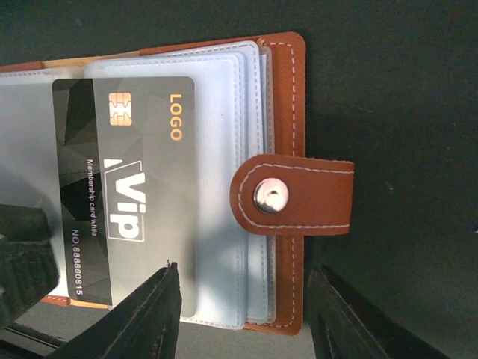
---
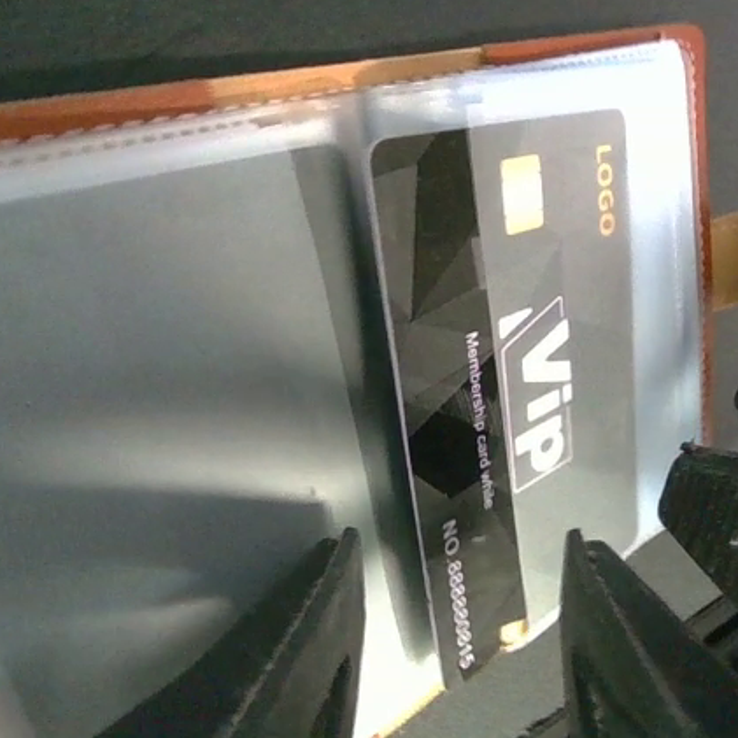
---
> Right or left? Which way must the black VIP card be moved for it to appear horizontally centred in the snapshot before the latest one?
Right
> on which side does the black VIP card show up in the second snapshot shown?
Right
